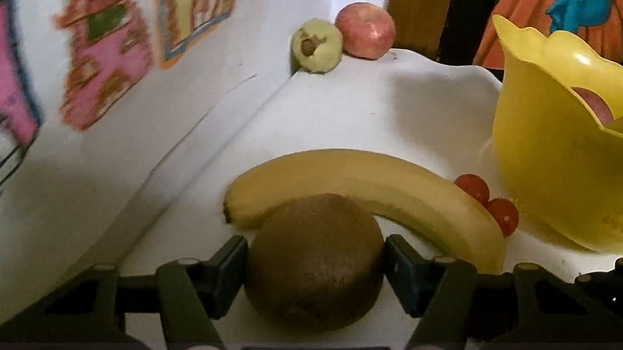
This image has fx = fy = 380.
Prompt: How wide should I open the fingers to get around the kiwi? Roughly is fine. Write numbers in words.
Response: Five centimetres

Prompt: Please report the distance between the lens and the small green fruit. Roughly is fine. Write numbers in words.
Response: Thirty-four centimetres

Prompt: Estimate how far from the lens the apple at column 368, row 27 is. Roughly is fine. Write numbers in words.
Response: Thirty-nine centimetres

Prompt: distance camera the banana
Roughly is fine. Write numbers in words.
Response: Twenty centimetres

